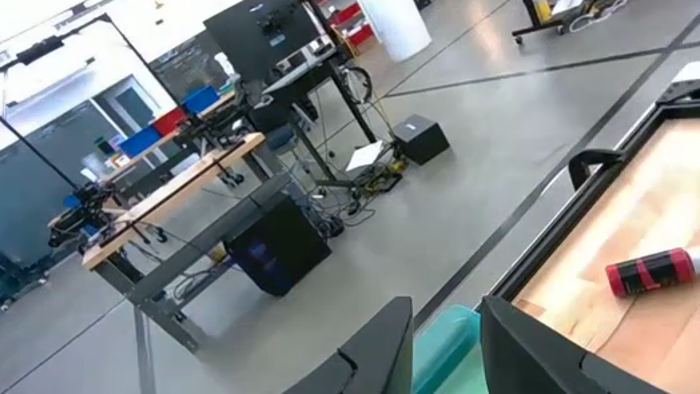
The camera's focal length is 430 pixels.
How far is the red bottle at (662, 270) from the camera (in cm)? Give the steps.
Physical span ~ 3.4 cm
Edges: (658, 252), (666, 286)
Apparent span = sqrt((666 - 658)**2 + (286 - 252)**2) = 35 px
Depth = focal length * physical span / apparent span = 430 * 3.4 / 35 = 41.8 cm
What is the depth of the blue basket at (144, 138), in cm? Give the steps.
Physical span ~ 38.0 cm
Edges: (124, 152), (155, 131)
Apparent span = sqrt((155 - 124)**2 + (152 - 131)**2) = 37 px
Depth = focal length * physical span / apparent span = 430 * 38.0 / 37 = 441.6 cm
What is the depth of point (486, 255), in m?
2.114
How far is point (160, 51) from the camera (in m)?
4.480
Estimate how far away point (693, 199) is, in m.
0.512
